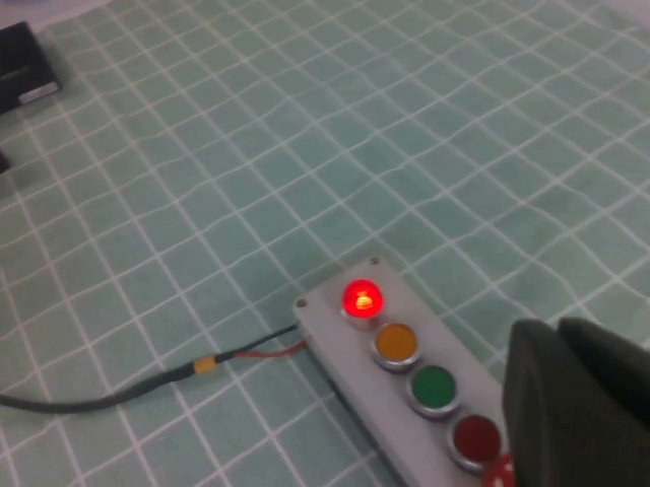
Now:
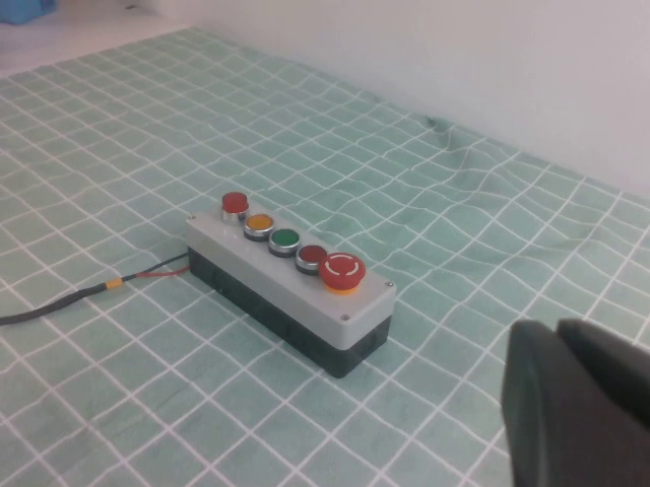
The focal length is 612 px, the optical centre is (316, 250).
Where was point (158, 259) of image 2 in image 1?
[267, 325]
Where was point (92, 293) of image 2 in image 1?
[178, 378]
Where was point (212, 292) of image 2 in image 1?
[330, 397]
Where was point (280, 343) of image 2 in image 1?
out of view
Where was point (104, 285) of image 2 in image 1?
[192, 367]
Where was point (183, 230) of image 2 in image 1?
[306, 271]
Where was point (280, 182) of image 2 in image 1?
[452, 186]
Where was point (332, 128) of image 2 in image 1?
[542, 79]
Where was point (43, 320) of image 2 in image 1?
[118, 410]
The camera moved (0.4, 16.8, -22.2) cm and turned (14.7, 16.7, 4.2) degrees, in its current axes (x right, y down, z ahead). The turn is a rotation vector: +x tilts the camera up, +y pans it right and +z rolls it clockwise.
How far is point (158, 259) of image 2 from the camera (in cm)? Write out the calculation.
Match in image 1: (267, 325)
Lens distortion: small
Corrected for the turn = (267, 325) rotated by (-14.7, -16.7, -4.2) degrees = (79, 518)
Shift in y = 518 - 259 = 259 px
Pixels from centre = 518 - 250 = 268 px
Depth = (focal length × move down - pixels from centre × move ahead) / shift = (612 × 16.8 - 268 × (-22.2)) / 259 = (10281.6 - (-5949.6)) / 259 = 16231.2 / 259 = 62.7 cm
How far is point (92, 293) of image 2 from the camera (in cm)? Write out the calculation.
Match in image 1: (178, 378)
Lens distortion: small
Corrected for the turn = (178, 378) rotated by (-14.7, -16.7, -4.2) degrees = (-37, 605)
Shift in y = 605 - 293 = 312 px
Pixels from centre = 605 - 250 = 355 px
Depth = (focal length × move down - pixels from centre × move ahead) / shift = (612 × 16.8 - 355 × (-22.2)) / 312 = (10281.6 - (-7881)) / 312 = 18162.6 / 312 = 58.2 cm
